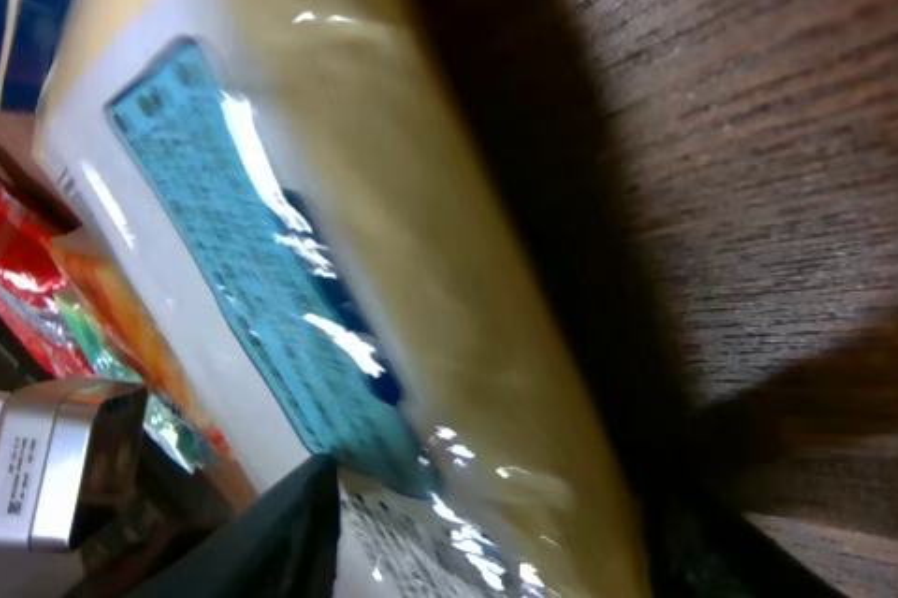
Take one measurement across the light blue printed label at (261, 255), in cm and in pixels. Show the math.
Physical size ≈ 6.8 cm
Endpoints: (152, 67), (397, 491)
Size in the image = √((397 - 152)² + (491 - 67)²) = 490 px
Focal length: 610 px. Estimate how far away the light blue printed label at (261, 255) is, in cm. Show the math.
Distance = focal length · physical size / size in the image = 610 · 6.8 / 490 = 8.5 cm
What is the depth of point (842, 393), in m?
0.065
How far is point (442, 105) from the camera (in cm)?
6.5
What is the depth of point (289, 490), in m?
0.078
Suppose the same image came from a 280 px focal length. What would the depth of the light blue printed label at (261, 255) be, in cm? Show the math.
Distance = focal length · physical size / size in the image = 280 · 6.8 / 490 = 3.9 cm
